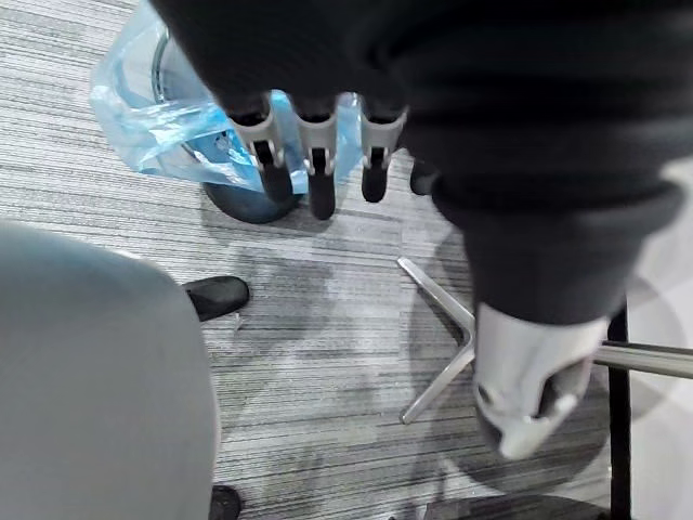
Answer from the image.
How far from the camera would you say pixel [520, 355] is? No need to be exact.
0.06 metres from the camera.
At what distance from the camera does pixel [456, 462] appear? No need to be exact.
0.67 metres.
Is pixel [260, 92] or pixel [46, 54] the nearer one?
Going with pixel [260, 92].
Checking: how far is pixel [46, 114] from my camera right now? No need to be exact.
0.48 metres, roughly.
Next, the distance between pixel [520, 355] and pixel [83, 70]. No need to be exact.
0.70 metres or so.
